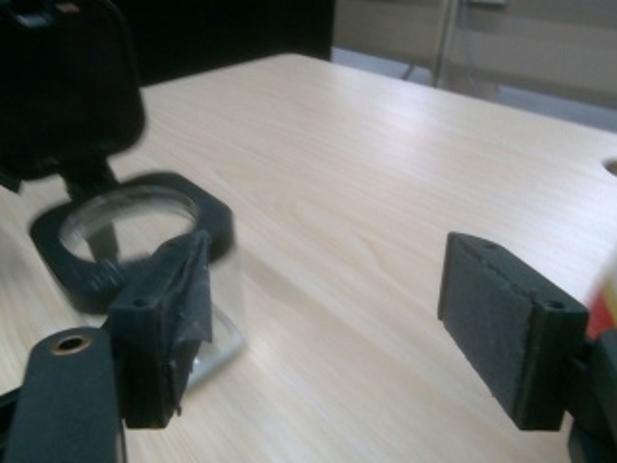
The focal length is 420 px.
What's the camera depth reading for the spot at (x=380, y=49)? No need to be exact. Approximately 1.84m
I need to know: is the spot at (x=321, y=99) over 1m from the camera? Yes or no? No
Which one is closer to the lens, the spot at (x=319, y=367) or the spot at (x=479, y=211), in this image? The spot at (x=319, y=367)
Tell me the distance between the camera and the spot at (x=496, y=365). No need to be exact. Approximately 0.08m
